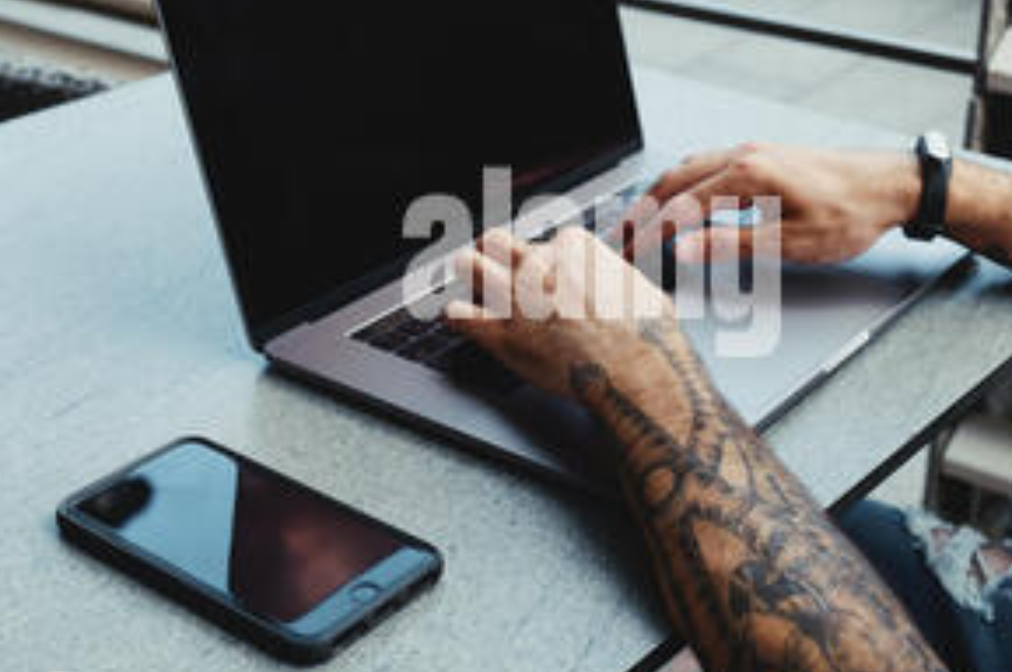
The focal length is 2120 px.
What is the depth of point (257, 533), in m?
0.89
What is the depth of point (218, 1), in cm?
97.3
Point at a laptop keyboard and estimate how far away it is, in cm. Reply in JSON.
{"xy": [449, 341], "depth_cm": 100.6}
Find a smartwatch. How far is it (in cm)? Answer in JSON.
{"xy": [933, 187], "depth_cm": 110.5}
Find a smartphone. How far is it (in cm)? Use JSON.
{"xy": [250, 547], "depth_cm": 87.7}
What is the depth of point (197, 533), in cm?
88.4
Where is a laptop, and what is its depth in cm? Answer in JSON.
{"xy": [425, 96], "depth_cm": 107.9}
